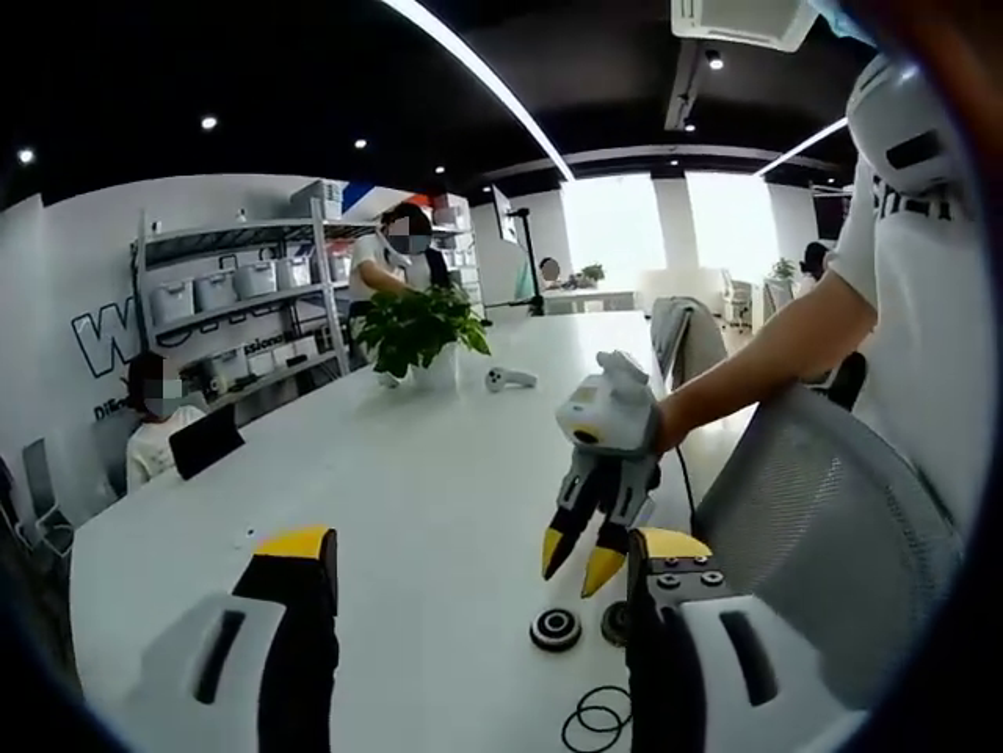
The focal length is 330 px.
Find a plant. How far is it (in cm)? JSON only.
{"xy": [409, 328], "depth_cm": 83.9}
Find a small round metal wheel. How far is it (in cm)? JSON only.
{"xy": [555, 631], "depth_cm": 21.4}
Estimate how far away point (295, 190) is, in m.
2.489
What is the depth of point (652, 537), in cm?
9.4
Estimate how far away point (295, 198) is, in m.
2.278
